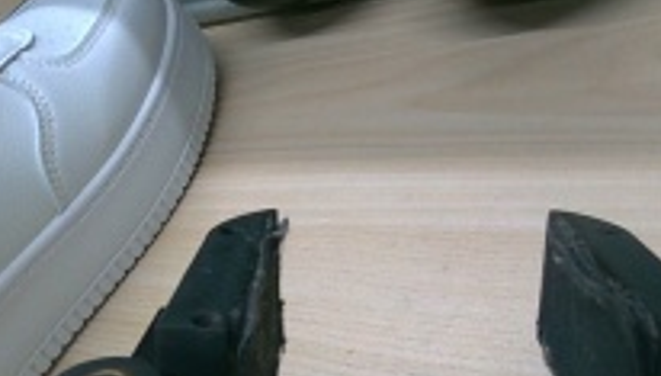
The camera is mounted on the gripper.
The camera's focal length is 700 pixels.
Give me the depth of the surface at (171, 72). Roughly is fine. Close to 10 inches.
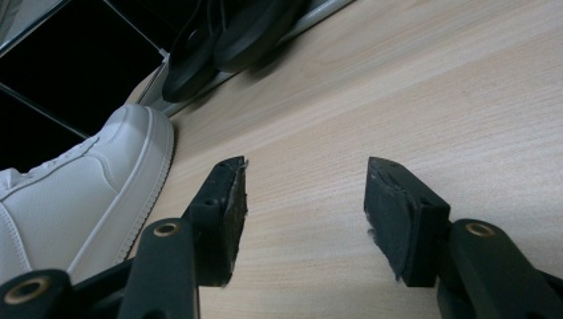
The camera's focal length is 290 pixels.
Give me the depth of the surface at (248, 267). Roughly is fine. Close to 6 inches.
